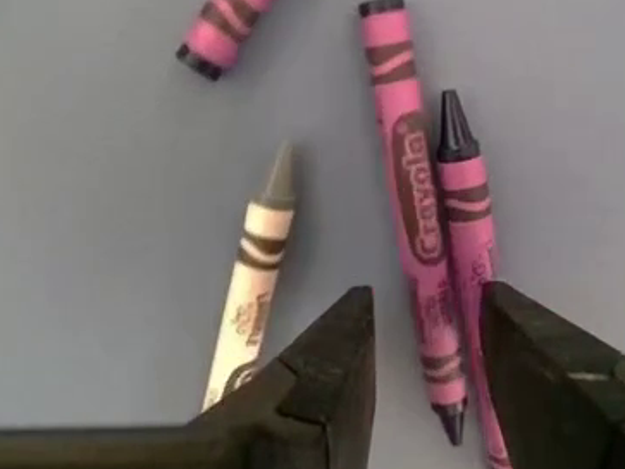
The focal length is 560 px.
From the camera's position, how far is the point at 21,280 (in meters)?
0.115

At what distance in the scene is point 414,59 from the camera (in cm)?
9.8

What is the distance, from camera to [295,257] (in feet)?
0.369

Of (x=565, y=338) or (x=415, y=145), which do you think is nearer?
(x=565, y=338)

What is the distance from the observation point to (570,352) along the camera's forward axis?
0.240ft

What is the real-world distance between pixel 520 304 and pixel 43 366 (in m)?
0.095

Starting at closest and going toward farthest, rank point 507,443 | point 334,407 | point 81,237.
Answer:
1. point 334,407
2. point 507,443
3. point 81,237

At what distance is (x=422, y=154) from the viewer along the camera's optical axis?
3.94 inches

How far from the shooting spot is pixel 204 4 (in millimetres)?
100

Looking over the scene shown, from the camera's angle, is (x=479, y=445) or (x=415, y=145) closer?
(x=415, y=145)

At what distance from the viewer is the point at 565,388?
6.8 cm

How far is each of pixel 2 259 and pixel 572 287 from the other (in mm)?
114

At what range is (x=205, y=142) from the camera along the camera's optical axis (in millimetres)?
107

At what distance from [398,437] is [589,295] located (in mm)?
52

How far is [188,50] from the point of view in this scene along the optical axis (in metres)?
0.097

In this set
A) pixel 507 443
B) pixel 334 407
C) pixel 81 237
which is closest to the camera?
pixel 334 407

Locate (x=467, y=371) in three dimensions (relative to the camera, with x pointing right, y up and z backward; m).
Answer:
(0.033, -0.029, -0.117)

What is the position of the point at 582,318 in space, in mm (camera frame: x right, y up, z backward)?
(58, -18, -116)

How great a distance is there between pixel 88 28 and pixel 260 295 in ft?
0.185

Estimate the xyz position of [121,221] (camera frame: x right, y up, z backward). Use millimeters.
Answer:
(-36, 3, -111)

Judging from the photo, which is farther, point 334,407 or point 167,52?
point 167,52

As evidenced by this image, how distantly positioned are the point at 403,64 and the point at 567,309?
0.062 metres

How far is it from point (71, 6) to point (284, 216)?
51mm
